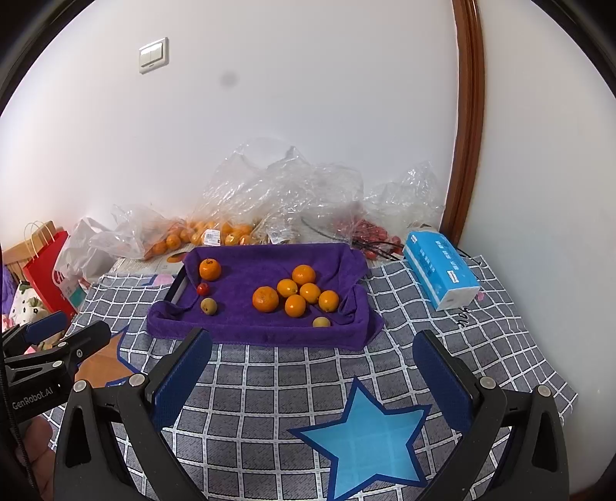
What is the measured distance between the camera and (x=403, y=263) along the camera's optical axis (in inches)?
17.39

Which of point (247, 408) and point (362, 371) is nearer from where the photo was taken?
point (247, 408)

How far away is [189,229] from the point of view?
536mm

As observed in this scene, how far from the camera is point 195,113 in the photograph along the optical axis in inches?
17.08

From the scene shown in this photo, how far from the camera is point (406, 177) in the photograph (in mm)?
492

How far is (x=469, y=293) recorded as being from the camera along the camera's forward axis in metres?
0.34

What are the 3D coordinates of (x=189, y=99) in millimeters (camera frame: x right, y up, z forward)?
(-292, 387, 409)

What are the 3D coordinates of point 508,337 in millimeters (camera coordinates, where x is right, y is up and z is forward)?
(333, -128, 287)

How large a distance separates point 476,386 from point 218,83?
629mm

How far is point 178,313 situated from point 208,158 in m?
0.38

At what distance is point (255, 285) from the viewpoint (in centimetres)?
42.3

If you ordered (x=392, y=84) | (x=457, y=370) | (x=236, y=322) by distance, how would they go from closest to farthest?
(x=457, y=370), (x=236, y=322), (x=392, y=84)

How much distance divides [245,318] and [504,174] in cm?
63.1

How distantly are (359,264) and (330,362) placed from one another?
187mm

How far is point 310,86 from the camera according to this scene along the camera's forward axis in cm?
42.6

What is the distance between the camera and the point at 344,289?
1.285 feet

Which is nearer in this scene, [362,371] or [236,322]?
[362,371]

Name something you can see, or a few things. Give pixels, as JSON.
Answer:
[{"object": "purple towel", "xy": [246, 320]}]
